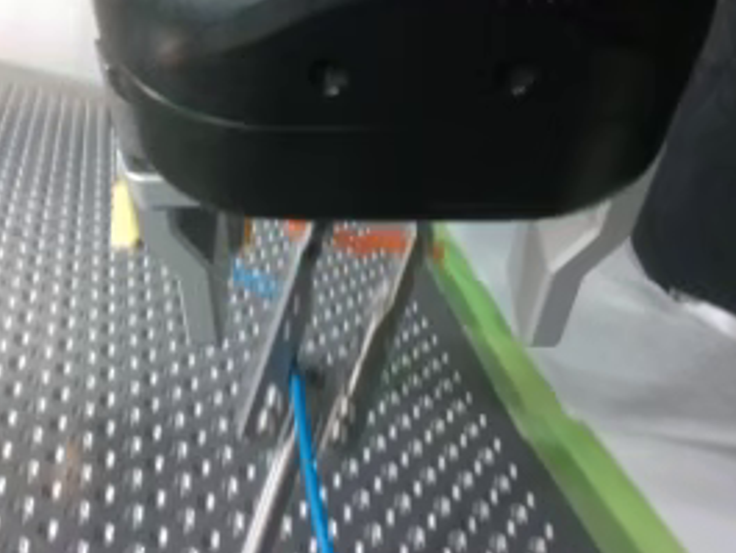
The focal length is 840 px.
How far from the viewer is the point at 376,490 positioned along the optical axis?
14.93 inches

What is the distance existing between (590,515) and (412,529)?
104mm

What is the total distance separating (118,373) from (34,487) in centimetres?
8.7

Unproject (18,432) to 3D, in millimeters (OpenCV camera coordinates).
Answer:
(-143, 64, 336)

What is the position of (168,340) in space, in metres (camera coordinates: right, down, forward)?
(-0.103, 0.033, 0.430)

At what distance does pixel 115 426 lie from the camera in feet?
1.178

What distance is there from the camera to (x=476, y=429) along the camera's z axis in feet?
1.490

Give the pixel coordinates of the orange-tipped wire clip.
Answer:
[362, 243]

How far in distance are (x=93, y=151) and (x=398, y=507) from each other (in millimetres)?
391

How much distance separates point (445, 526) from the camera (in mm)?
372

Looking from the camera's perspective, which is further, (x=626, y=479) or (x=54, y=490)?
(x=626, y=479)

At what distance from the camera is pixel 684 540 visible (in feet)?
1.397

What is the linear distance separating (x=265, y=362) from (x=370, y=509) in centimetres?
18.7

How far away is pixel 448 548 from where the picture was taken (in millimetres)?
361

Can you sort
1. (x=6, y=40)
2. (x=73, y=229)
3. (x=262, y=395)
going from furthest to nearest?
1. (x=6, y=40)
2. (x=73, y=229)
3. (x=262, y=395)

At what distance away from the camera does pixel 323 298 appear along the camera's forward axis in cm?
53.2

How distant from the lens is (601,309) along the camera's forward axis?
28.24 inches

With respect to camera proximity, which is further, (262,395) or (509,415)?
(509,415)
